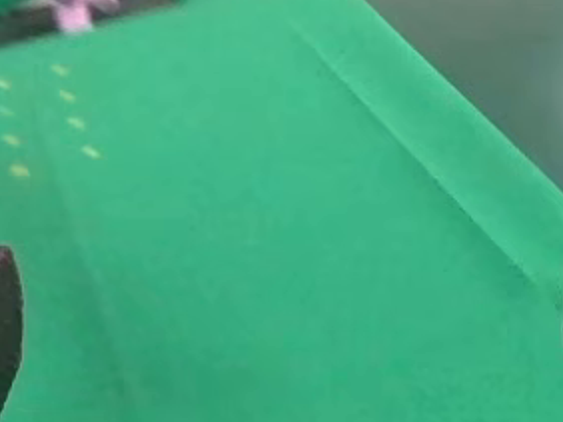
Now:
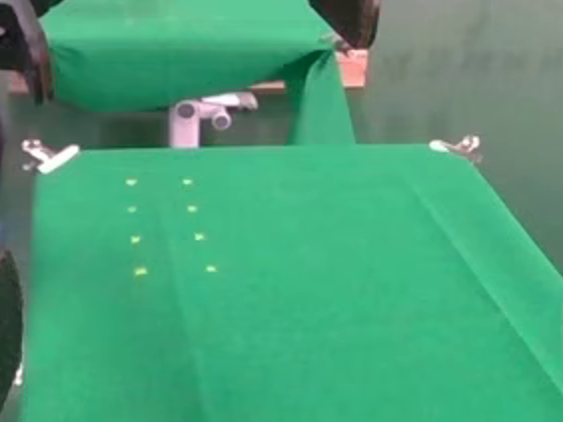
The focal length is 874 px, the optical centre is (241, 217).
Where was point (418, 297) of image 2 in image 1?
[310, 140]
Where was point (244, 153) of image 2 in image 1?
[120, 26]
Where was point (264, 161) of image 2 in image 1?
[141, 30]
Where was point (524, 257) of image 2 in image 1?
[417, 76]
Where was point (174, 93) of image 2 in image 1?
out of view
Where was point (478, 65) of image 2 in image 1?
out of view
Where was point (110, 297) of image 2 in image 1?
out of view
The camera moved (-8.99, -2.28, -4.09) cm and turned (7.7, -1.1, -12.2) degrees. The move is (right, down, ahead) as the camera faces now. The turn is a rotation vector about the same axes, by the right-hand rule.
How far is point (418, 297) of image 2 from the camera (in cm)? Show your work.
Match in image 1: (310, 140)
Lens distortion: small
With the camera's turn undone = (310, 140) rotated by (-7.7, 1.1, 12.2) degrees = (329, 275)
Parallax in x = 329 - 418 = -89 px
Pixels from centre = 329 - 241 = 88 px
Depth = (focal length · move right - pixels from centre · move ahead) / parallax = (874 · (-8.99) - 88 · (-4.09)) / (-89) = (-7857.26 - (-359.92)) / (-89) = -7497.34 / (-89) = 84.2 cm
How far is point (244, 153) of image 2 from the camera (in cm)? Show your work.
Match in image 1: (120, 26)
Lens distortion: small
With the camera's turn undone = (120, 26) rotated by (-7.7, 1.1, 12.2) degrees = (169, 127)
Parallax in x = 169 - 244 = -75 px
Pixels from centre = 169 - 241 = -72 px
Depth = (focal length · move right - pixels from centre · move ahead) / parallax = (874 · (-8.99) - (-72) · (-4.09)) / (-75) = (-7857.26 - 294.48) / (-75) = -8151.74 / (-75) = 108.7 cm
